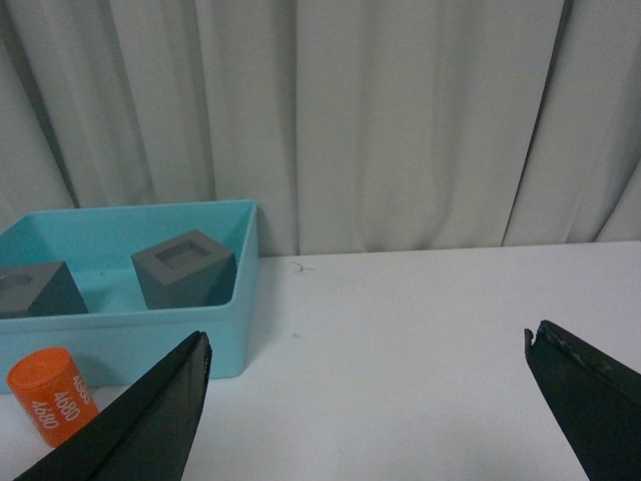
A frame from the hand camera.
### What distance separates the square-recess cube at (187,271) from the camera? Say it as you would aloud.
Forty-four centimetres

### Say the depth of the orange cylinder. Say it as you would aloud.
Thirty-two centimetres

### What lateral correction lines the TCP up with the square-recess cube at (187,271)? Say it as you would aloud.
Left sixteen centimetres

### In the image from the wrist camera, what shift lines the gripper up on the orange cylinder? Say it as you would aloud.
Left twenty-three centimetres; down nineteen centimetres

